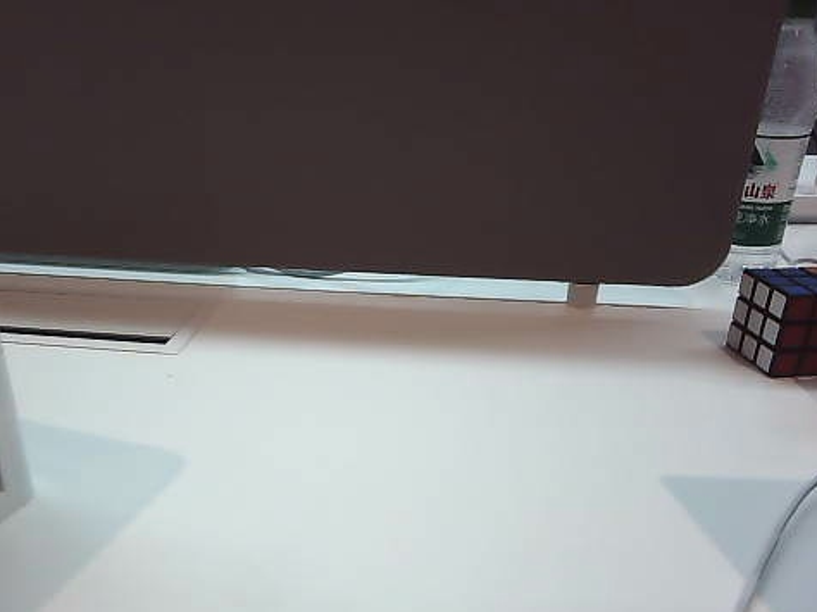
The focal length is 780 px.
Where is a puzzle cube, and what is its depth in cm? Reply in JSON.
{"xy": [788, 319], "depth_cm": 51.4}
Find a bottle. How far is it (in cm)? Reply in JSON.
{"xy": [776, 147], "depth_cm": 68.5}
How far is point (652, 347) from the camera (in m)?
0.585
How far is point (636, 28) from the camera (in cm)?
53.9
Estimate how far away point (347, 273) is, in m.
0.675
